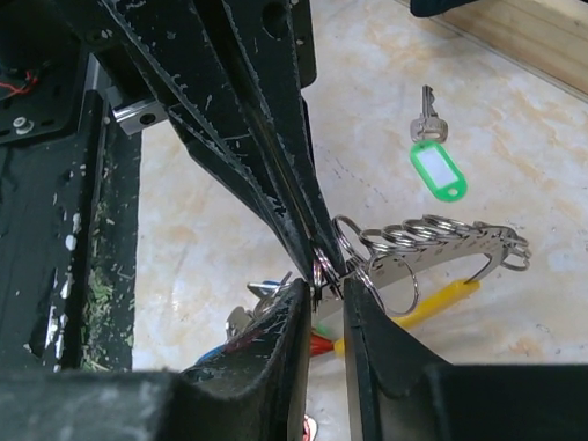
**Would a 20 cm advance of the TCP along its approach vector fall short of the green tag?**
nope

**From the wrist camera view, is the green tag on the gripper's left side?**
nope

